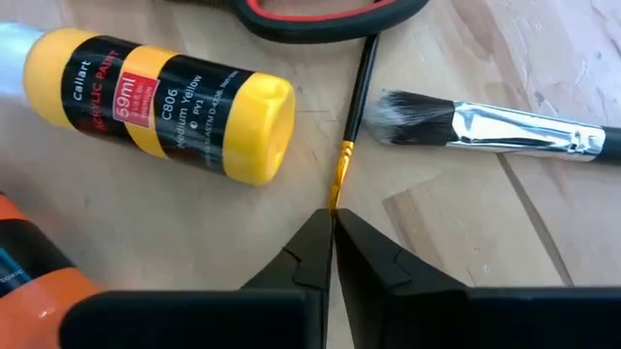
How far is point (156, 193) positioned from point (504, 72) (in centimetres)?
13.2

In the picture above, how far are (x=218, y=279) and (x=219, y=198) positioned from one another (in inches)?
1.12

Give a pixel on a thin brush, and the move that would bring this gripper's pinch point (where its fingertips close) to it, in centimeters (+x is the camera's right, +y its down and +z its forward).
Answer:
(351, 109), offset (0.4, -4.1, 0.4)

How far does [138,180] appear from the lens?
0.384 feet

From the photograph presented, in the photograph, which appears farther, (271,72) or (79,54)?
(271,72)

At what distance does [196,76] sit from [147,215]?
0.057 metres

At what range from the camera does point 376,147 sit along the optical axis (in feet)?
0.369

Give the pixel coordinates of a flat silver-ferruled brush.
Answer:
(485, 124)

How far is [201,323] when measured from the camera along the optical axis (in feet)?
0.119

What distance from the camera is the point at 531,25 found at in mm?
113

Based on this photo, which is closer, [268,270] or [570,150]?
[268,270]

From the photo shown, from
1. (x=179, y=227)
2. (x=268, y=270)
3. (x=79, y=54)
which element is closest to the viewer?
(x=268, y=270)

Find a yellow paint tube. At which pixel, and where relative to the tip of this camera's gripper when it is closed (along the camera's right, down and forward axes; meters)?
(160, 97), offset (-0.052, -0.039, -0.021)

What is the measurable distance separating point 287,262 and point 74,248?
0.094m

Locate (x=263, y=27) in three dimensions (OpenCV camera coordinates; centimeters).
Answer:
(-1.6, -5.1, 11.2)

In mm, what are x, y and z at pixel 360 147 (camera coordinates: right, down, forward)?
(18, -9, 113)

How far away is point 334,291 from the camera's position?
4.25 inches

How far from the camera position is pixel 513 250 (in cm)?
10.5

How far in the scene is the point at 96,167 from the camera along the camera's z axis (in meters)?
0.119

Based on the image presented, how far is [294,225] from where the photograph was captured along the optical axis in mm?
111
